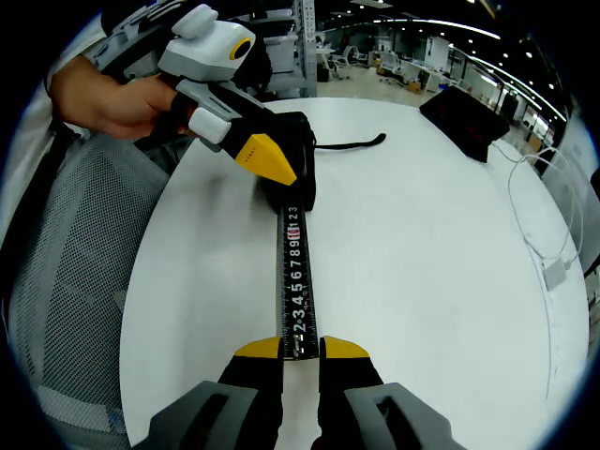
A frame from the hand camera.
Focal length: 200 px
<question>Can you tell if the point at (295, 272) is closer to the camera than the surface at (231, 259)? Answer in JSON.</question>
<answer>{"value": true}</answer>
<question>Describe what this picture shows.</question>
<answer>A fisheye view over a white table shows a black tape measure pulled out toward a gripper with yellow tips, while a person's hand works another gripper at its case, with an office in the background.</answer>
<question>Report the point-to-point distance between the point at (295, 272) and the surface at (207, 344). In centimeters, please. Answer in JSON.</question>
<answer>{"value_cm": 9.9}</answer>
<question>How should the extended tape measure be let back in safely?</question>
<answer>Slowly, keeping hold of the tape's end</answer>
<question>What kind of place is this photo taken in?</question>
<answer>An open-plan office</answer>
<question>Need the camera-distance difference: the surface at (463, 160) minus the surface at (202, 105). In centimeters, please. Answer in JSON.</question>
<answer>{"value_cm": 15.2}</answer>
